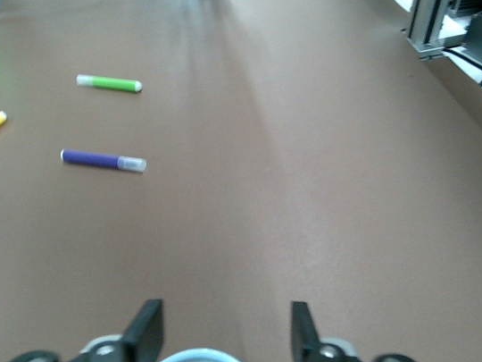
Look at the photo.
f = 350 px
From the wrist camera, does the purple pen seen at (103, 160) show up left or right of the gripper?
I'd say left.
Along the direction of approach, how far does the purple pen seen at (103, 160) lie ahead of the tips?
About 31.5 cm along the axis.
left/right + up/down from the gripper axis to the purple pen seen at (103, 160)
Move the gripper 18.9 cm to the left and 6.8 cm up.
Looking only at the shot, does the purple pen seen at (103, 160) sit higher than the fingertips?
Yes.
